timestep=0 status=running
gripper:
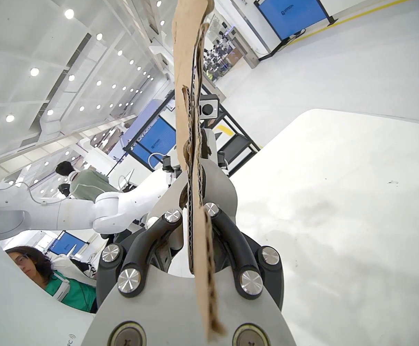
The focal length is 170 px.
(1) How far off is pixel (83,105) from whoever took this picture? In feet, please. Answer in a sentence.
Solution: The distance between the lens and pixel (83,105) is 14.2 feet.
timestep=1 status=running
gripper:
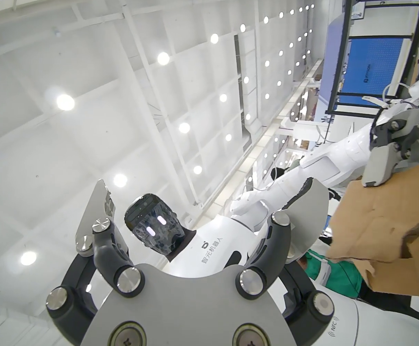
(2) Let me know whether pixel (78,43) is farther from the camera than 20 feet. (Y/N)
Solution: N
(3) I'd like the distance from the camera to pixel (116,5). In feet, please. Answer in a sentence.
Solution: Pixel (116,5) is at a depth of 7.2 feet.
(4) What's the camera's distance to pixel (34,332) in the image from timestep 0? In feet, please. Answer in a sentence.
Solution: The distance between the camera and pixel (34,332) in the image from timestep 0 comes out to 0.7 feet.
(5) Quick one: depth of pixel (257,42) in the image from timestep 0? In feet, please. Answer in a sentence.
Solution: The camera sees pixel (257,42) in the image from timestep 0 at a depth of 12.1 feet.
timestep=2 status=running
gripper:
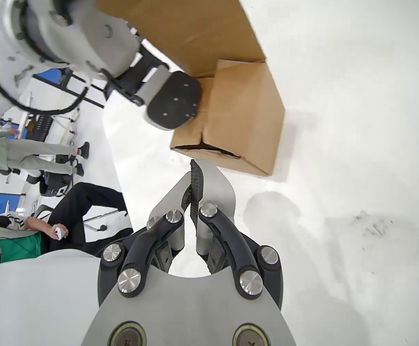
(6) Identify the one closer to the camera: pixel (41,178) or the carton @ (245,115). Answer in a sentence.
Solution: Pixel (41,178) and the carton @ (245,115) differ in depth, and the closer of them is the carton @ (245,115).
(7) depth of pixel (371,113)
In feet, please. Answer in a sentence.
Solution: From the viewpoint of this photo, pixel (371,113) is 0.5 feet away.
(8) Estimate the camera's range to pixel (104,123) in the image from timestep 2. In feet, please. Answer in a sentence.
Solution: The distance between the lens and pixel (104,123) in the image from timestep 2 is 1.5 feet.
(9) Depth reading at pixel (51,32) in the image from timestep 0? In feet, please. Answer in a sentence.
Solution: From the lens, pixel (51,32) in the image from timestep 0 is about 7.7 feet away.
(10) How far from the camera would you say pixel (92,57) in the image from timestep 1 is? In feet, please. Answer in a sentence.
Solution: Pixel (92,57) in the image from timestep 1 lies at roughly 7.4 feet from the camera.
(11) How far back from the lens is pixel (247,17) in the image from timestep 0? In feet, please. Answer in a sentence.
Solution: The distance between the camera and pixel (247,17) in the image from timestep 0 comes out to 11.0 feet.
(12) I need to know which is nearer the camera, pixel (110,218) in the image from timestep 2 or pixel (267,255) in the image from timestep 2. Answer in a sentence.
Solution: Looking at pixel (110,218) in the image from timestep 2 and pixel (267,255) in the image from timestep 2, the camera sits closer to pixel (267,255) in the image from timestep 2.
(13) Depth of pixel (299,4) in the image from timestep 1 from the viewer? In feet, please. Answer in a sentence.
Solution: The camera is separated from pixel (299,4) in the image from timestep 1 by 16.0 feet.
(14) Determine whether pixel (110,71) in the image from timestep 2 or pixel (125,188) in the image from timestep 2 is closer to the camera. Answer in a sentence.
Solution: Of pixel (110,71) in the image from timestep 2 and pixel (125,188) in the image from timestep 2, the lower depth value goes to pixel (110,71) in the image from timestep 2.
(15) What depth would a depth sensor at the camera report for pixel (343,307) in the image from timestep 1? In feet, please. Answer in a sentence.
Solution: From the look of it, pixel (343,307) in the image from timestep 1 is 1.1 feet from the camera.
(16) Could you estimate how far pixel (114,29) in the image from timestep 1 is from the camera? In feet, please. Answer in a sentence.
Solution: Pixel (114,29) in the image from timestep 1 is at a depth of 7.5 feet.
